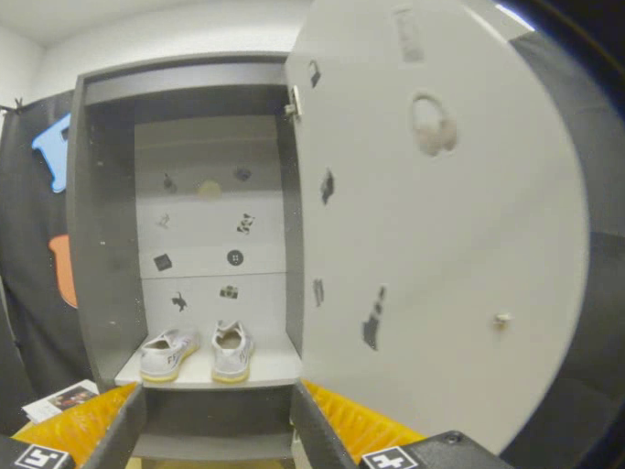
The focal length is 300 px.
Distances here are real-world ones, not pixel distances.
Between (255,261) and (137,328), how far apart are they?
32.5 centimetres

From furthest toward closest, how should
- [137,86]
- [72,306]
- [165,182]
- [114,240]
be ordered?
1. [72,306]
2. [165,182]
3. [114,240]
4. [137,86]

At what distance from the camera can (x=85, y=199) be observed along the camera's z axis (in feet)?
1.19

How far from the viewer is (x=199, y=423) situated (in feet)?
1.63

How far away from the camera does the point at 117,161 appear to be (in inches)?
19.56

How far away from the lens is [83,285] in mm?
343

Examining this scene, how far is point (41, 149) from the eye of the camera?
759 millimetres

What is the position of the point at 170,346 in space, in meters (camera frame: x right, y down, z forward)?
(-0.233, 0.218, 0.431)

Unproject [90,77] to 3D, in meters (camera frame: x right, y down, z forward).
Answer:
(-0.328, -0.334, 0.338)

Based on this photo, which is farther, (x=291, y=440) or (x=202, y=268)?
(x=202, y=268)

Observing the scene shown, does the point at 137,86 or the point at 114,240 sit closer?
the point at 137,86

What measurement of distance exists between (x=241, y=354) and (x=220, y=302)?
23.9cm

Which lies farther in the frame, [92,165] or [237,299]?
[237,299]

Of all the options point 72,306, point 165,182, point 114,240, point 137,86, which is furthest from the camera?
point 72,306

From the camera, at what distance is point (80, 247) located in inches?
13.52

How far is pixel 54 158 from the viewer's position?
0.78m

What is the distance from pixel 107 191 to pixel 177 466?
0.72 m

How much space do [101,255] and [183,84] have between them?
362mm

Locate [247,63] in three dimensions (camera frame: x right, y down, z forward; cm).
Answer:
(-7.8, -34.2, 43.3)

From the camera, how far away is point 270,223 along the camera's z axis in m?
0.70

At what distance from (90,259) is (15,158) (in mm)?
943

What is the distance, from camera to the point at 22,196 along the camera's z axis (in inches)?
27.90

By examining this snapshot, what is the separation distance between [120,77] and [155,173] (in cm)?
31.3
